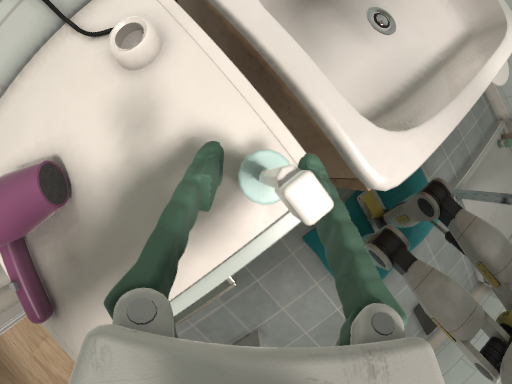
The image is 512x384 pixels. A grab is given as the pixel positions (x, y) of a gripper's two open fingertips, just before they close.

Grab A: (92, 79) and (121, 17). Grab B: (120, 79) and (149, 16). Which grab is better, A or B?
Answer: B

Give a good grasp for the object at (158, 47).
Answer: [[111, 67], [165, 25]]

